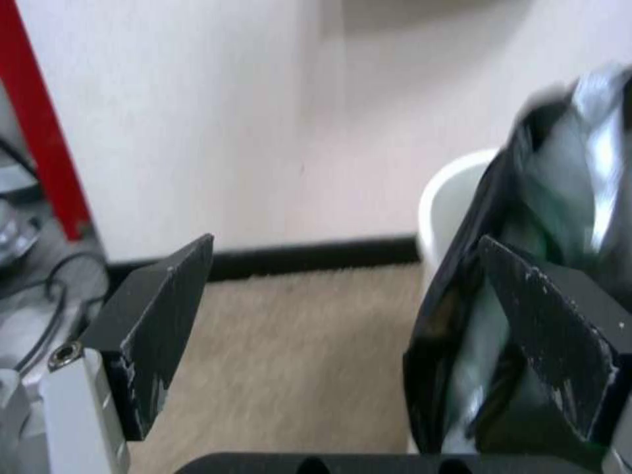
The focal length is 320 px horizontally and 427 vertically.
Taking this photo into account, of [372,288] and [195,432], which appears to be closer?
[195,432]

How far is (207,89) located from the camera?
483 millimetres

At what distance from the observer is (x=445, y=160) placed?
0.574 metres

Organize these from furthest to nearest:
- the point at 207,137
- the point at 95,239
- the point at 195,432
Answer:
the point at 95,239
the point at 207,137
the point at 195,432

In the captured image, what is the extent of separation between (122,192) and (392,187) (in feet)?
1.538

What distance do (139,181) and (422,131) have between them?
479 mm

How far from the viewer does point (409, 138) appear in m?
0.550

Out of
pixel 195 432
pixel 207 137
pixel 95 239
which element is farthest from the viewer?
pixel 95 239

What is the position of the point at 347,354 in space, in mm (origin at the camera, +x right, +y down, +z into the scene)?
(46, 136, 496)

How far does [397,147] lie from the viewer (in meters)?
0.555

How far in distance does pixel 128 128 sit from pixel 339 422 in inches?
17.86

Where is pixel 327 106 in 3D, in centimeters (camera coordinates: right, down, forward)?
(1.6, -15.4, 51.2)

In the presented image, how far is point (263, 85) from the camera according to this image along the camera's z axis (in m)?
0.488

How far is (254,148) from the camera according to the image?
53.0 cm

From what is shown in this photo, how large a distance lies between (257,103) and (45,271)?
52.1cm

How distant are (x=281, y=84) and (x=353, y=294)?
29.0 cm

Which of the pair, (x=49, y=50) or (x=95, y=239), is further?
(x=95, y=239)

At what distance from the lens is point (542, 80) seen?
52.9 centimetres

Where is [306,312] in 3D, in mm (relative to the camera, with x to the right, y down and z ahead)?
(-19, 97, 551)

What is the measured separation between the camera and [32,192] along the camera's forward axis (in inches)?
31.68

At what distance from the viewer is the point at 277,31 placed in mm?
457

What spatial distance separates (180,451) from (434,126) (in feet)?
1.724

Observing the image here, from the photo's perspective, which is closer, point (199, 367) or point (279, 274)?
point (199, 367)
